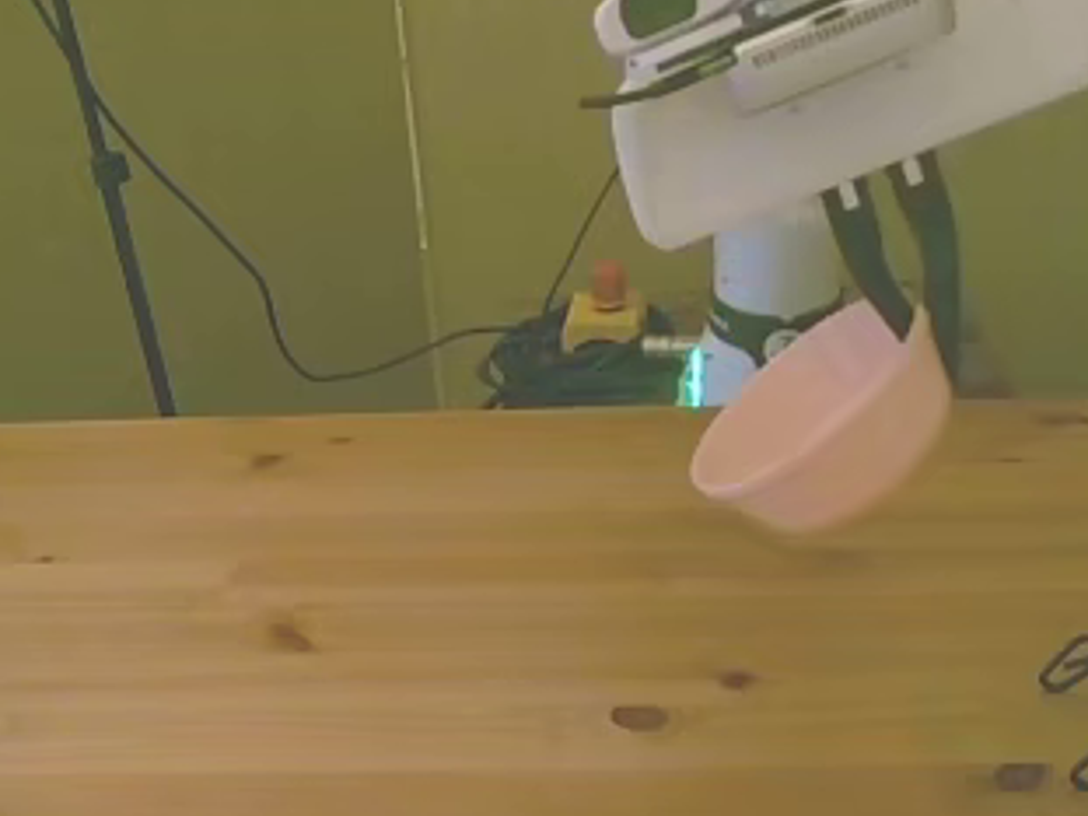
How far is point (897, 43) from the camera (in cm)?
55.2
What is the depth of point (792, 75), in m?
0.561
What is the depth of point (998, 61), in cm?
54.6
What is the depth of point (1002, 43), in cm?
54.4
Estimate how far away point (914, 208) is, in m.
0.575
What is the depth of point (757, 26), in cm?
55.6
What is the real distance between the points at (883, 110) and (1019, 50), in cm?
5.6
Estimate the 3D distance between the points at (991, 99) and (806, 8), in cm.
8.3
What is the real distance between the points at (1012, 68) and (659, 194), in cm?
14.7
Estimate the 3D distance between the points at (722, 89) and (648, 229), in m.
0.064
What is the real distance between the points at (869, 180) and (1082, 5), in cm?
10.2
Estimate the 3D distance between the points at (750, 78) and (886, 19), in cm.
5.7
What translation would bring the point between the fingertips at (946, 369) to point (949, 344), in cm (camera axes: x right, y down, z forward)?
-0.2, -0.9, -1.4
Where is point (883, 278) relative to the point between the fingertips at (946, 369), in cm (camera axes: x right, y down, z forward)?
-3.2, -3.6, -1.9
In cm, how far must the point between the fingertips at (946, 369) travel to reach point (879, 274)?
5.4
